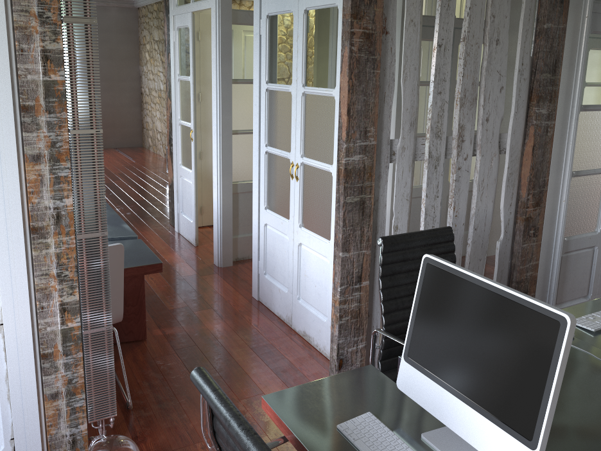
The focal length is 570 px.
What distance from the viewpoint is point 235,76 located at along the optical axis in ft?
15.5

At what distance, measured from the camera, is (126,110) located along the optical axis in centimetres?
1150

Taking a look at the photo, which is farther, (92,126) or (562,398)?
(92,126)

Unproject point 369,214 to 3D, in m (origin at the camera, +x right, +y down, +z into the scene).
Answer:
(0.33, -0.05, 2.75)

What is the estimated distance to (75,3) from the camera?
6.59 ft

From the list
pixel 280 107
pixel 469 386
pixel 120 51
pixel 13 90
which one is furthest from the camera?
pixel 120 51

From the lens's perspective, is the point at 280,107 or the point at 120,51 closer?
the point at 280,107

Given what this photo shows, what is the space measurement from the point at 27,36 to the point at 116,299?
132cm

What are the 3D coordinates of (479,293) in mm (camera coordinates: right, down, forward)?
(462, 174, 1484)

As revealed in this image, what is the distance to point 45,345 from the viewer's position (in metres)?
2.24

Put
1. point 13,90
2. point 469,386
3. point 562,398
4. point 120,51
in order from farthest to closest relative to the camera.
point 120,51 > point 13,90 > point 562,398 > point 469,386

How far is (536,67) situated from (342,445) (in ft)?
8.01

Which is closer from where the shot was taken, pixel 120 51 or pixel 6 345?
pixel 6 345

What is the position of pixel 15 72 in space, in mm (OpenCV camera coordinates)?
(-999, -535, 1964)

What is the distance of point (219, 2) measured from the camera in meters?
4.40

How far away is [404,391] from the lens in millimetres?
1710

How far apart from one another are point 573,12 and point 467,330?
7.96 feet

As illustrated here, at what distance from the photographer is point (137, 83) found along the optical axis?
1146cm

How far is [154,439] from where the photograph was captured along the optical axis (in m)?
2.76

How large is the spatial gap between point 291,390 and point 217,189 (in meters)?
3.17

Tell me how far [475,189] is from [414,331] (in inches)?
65.8

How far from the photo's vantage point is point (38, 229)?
211cm

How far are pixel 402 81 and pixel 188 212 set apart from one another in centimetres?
339
